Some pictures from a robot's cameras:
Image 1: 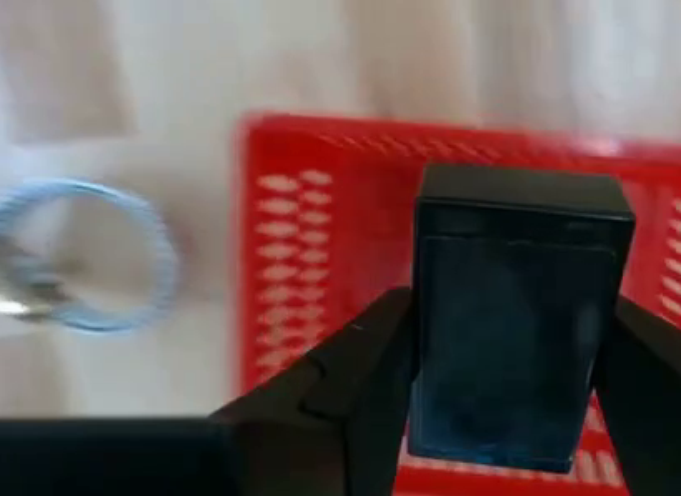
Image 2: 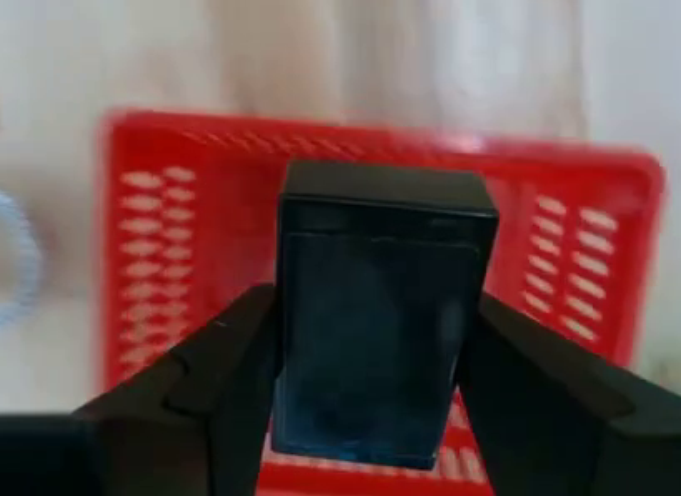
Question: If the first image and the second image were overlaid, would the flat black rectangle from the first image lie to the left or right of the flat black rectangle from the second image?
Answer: right

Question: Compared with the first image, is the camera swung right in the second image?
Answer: yes

